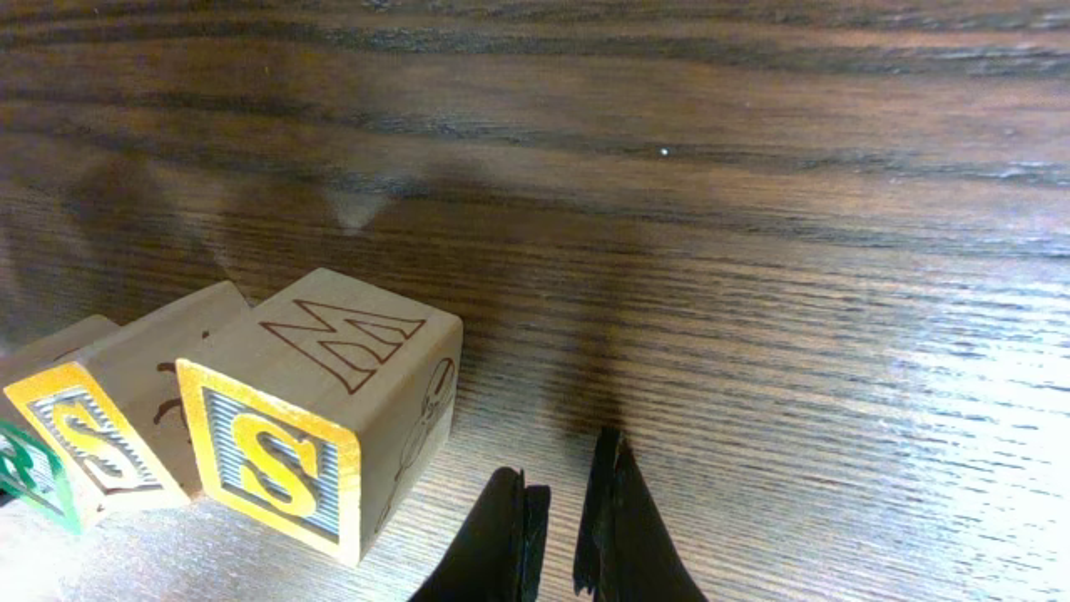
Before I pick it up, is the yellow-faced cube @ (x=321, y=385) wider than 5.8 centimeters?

No

